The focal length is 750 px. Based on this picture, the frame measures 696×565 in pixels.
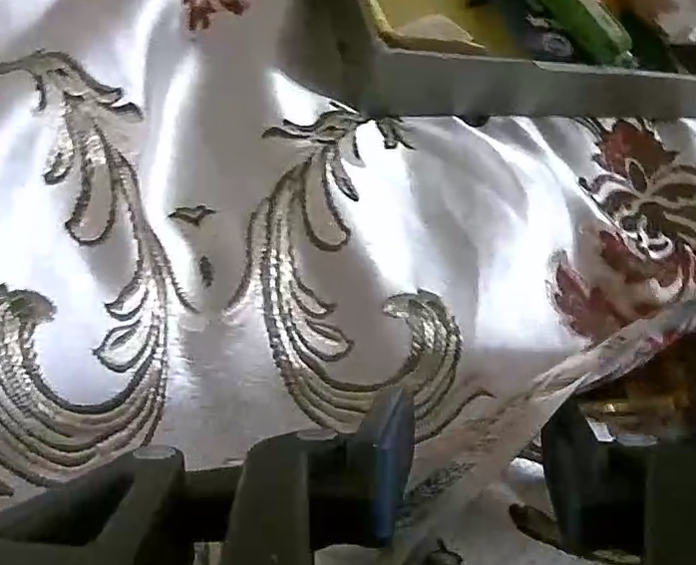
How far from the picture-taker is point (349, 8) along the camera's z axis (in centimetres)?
25.8

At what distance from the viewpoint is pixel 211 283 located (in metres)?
0.20

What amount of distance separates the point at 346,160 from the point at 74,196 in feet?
0.29

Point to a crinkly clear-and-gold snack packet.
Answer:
[628,368]

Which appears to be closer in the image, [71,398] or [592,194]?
[71,398]

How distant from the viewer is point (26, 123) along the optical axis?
0.594 feet

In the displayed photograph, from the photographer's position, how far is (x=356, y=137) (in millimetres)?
244

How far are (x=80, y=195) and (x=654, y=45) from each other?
0.23 m

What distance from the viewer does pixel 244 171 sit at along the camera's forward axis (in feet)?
0.72

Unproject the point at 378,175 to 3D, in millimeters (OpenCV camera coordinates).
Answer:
(9, -34, 236)

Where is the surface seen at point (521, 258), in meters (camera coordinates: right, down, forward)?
(0.057, -0.008, 0.244)

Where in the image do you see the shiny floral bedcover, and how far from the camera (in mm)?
(70, 43), 201 mm

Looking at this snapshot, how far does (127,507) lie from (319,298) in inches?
5.14

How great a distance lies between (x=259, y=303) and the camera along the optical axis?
207 mm

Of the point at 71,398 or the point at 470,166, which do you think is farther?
the point at 470,166

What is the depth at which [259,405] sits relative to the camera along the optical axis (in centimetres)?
19.8

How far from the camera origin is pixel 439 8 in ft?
1.01

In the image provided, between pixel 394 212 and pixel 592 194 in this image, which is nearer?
pixel 394 212

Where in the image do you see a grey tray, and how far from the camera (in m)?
(567, 89), 0.273 m

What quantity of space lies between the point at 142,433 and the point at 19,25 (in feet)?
0.40
